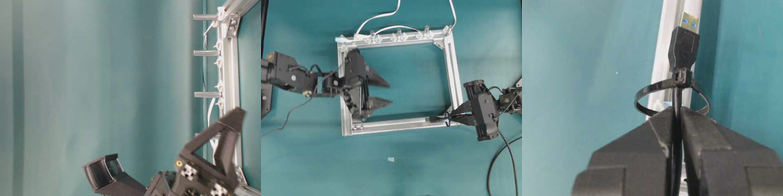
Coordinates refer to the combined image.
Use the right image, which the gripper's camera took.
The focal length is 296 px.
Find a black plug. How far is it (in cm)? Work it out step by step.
Position in the image: (683, 44)
Opposite edges: (669, 48), (697, 52)
Apparent span = sqrt((697 - 669)^2 + (52 - 48)^2) = 28 px
Physical span ≈ 1.4 cm
Depth = focal length * physical span / apparent span = 296 * 1.4 / 28 = 14.8 cm
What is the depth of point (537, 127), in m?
0.225
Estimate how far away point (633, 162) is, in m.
0.088
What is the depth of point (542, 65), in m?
0.238
